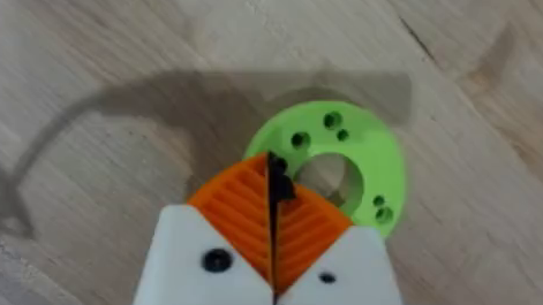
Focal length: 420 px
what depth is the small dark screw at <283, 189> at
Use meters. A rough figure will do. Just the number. 0.18
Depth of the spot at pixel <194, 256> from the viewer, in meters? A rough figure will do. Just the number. 0.14
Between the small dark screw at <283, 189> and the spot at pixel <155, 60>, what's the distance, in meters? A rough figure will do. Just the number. 0.09
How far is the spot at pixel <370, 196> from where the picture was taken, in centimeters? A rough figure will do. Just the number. 21
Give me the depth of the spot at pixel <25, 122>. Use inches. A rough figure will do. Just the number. 8
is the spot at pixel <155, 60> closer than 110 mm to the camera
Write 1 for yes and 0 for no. 0
